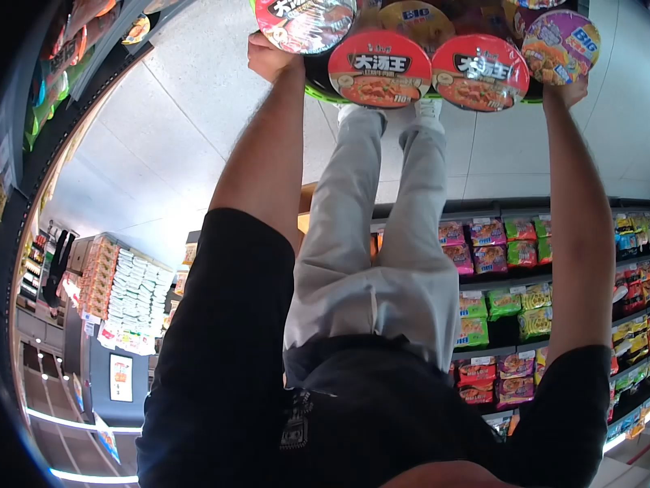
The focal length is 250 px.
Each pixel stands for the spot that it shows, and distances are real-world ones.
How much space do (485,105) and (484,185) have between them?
43.17 inches

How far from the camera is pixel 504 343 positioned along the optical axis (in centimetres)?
100.7

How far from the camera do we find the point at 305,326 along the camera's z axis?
0.474 meters

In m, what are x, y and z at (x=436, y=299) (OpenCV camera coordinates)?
(0.228, 0.116, 0.467)

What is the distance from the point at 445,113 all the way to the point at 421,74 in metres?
0.673

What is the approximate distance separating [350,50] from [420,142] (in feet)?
1.749

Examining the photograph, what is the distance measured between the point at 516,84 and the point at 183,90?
113.6 cm

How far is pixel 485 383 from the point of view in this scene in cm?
96.0

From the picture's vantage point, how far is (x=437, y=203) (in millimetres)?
584

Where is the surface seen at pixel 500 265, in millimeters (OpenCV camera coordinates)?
(968, 127, 1132)

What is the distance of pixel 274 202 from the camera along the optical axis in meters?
0.220

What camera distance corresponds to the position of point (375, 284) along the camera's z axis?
0.490 meters

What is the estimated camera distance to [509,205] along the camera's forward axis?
1173 millimetres

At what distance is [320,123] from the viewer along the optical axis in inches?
37.59

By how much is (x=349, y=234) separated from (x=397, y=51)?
380mm

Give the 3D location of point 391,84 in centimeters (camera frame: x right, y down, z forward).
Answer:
(9.0, -23.6, 30.1)

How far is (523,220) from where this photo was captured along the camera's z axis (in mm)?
1120
